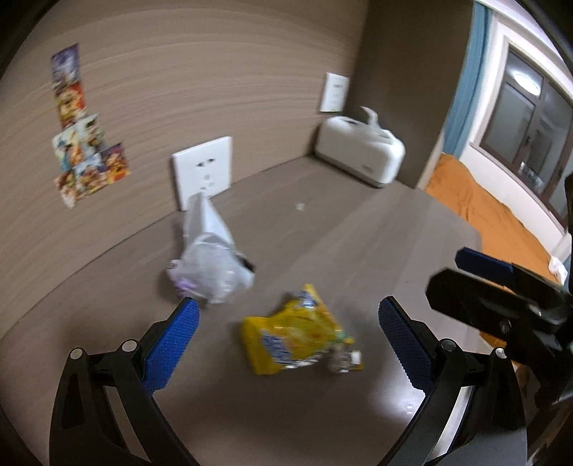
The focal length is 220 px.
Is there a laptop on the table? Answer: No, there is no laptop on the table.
please estimate depth for the brown wood desk at (358, 251) Answer: It's about 0.275 m away.
Which is nearer to us in this shot, the yellow snack wrapper at (294, 341) or the spot at (362, 154)? Answer: The closer one is the yellow snack wrapper.
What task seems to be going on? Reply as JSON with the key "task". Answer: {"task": "clearing crumpled litter off the table"}
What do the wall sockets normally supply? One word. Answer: Electricity
